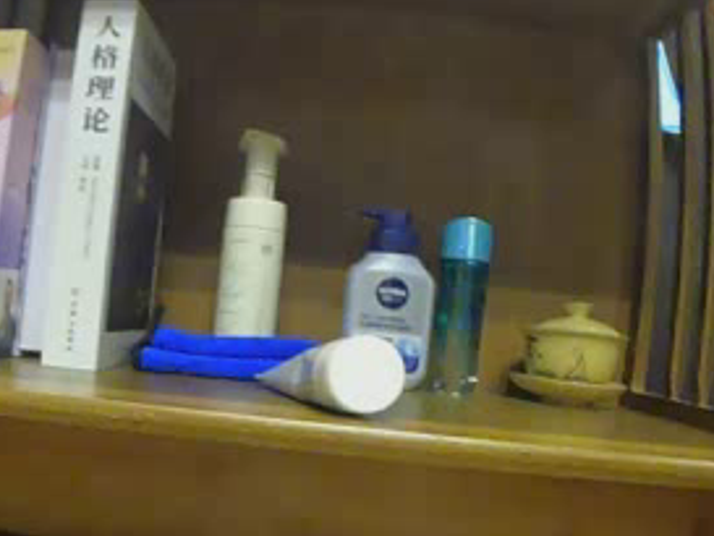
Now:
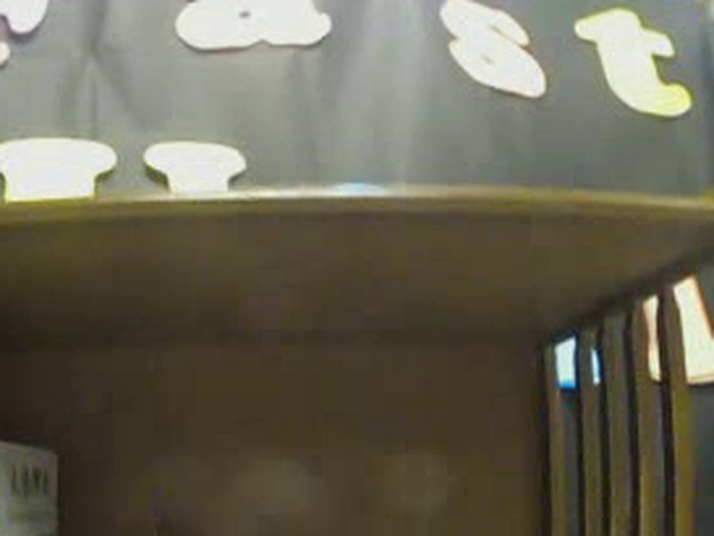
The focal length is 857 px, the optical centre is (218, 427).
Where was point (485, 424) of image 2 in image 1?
[587, 105]
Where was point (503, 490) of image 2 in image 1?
[602, 164]
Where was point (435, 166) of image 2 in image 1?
out of view
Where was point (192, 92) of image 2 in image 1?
out of view
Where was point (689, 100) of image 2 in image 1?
out of view
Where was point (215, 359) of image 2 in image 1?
[335, 18]
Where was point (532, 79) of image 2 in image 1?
out of view
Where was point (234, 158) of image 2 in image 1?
out of view
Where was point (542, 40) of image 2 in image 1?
out of view
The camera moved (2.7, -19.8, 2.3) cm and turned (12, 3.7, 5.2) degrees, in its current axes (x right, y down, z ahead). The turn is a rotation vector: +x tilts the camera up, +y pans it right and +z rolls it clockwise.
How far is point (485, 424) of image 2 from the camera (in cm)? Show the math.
Match in image 1: (587, 105)
Lens distortion: too large to triangulate
Depth ≈ 68.0 cm
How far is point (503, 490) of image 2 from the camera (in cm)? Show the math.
Match in image 1: (602, 164)
Lens distortion: too large to triangulate
Depth ≈ 67.2 cm
